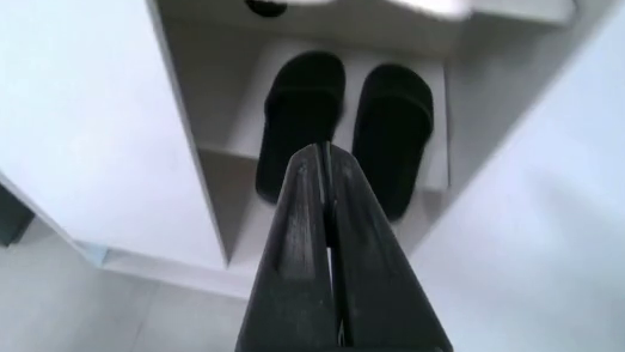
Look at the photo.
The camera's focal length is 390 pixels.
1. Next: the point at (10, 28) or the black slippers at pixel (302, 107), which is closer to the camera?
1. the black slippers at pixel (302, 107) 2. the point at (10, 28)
2. the point at (10, 28)
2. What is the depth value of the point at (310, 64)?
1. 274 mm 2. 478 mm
2. 478 mm
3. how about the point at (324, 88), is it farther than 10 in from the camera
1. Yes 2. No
1. Yes
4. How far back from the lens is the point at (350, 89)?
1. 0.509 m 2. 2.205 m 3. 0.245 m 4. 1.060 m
1. 0.509 m
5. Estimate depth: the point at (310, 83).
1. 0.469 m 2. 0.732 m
1. 0.469 m
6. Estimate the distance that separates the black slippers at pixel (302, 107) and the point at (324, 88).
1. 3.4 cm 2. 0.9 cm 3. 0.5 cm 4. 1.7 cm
1. 3.4 cm
